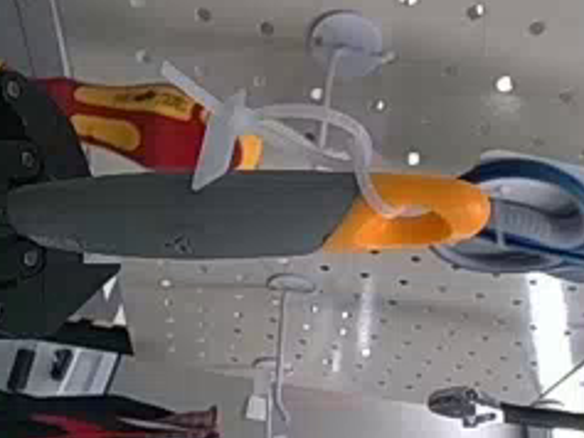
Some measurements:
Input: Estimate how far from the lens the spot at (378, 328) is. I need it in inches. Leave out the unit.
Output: 17.2
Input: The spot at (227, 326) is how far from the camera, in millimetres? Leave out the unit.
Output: 463
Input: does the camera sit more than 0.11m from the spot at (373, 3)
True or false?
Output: True
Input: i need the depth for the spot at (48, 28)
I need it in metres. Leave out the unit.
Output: 0.810
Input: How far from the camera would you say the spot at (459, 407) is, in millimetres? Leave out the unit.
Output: 316
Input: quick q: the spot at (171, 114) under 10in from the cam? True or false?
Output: True
